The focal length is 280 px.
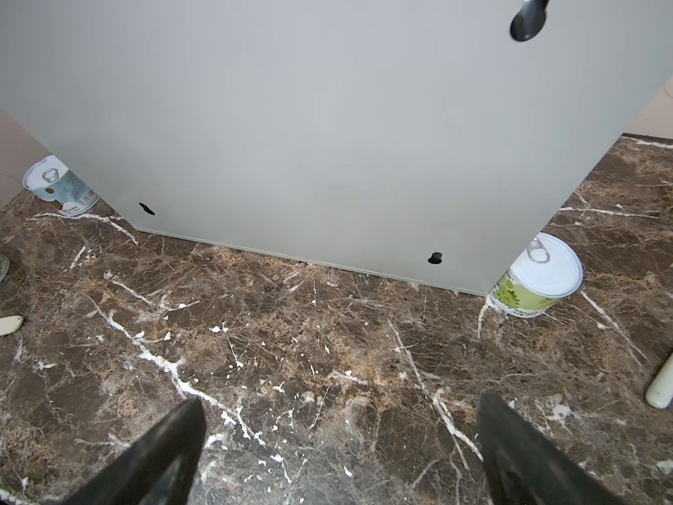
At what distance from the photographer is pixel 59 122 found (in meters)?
0.281

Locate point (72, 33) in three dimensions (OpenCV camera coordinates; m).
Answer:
(-0.183, -0.142, 0.198)

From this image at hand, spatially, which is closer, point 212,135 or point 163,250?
point 212,135

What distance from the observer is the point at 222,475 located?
0.291m

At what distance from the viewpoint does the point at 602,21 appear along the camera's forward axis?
0.124 metres

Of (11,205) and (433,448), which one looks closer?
(433,448)

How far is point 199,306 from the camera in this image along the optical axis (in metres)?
0.385

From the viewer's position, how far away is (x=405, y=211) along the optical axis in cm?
26.0

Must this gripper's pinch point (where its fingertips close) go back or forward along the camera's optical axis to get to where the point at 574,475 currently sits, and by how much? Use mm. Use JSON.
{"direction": "back", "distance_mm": 35}

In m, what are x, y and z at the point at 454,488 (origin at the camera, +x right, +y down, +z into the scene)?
(0.112, 0.209, 0.267)

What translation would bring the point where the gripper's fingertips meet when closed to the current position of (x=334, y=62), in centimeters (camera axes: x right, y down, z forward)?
(-0.1, -15.6, 7.4)

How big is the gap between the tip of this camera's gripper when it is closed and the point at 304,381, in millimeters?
250

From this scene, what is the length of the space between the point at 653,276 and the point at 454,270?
0.857 feet

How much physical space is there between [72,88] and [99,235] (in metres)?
0.295

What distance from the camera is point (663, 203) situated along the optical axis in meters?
0.395

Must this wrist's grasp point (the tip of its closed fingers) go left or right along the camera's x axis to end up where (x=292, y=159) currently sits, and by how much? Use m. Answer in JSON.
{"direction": "left", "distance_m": 0.038}

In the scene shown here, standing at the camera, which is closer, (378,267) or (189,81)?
(189,81)

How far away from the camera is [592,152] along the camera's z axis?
0.569 ft

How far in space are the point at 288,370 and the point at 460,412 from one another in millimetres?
193

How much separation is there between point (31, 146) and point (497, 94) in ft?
2.757

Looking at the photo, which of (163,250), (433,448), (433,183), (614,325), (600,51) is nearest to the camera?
(600,51)

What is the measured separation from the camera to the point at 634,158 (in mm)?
439

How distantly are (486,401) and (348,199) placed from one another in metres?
0.204

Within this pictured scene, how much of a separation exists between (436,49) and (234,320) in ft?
1.121

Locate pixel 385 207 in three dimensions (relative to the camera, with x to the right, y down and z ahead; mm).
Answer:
(46, -40, 265)

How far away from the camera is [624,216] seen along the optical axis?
1.280ft

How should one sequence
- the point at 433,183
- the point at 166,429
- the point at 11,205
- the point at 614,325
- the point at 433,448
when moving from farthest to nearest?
1. the point at 11,205
2. the point at 614,325
3. the point at 433,448
4. the point at 433,183
5. the point at 166,429
